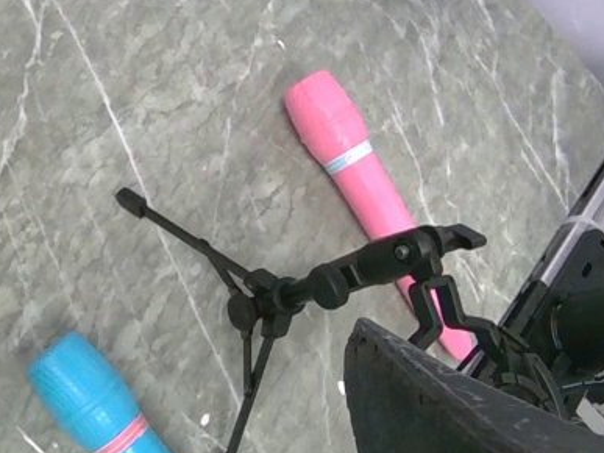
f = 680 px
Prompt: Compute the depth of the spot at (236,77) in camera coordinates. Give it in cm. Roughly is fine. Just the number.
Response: 51

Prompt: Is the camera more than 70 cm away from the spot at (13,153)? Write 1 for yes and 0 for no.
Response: 0

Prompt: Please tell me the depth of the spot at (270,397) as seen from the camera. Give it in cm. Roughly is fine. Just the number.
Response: 45

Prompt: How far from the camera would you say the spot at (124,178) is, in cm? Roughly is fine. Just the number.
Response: 44

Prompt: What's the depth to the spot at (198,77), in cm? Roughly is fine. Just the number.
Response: 49

